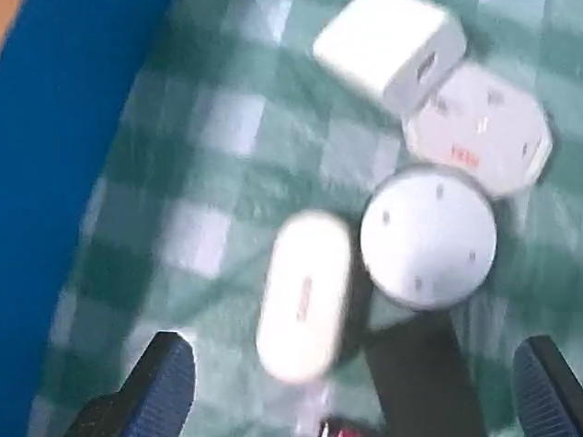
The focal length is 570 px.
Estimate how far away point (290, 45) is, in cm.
28.0
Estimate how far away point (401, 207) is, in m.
0.237
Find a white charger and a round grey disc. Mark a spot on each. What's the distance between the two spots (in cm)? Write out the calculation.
White charger: at (388, 43), depth ≈ 23.5 cm
Round grey disc: at (429, 238), depth ≈ 23.5 cm
Difference in the image plane ≈ 8.4 cm
Depth difference = 23.5 - 23.5 = 0.0 cm
Total distance = sqrt(difference in the image plane^2 + depth difference^2) = sqrt(8.4^2 + 0.0^2) = 8.4 cm
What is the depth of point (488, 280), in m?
0.259
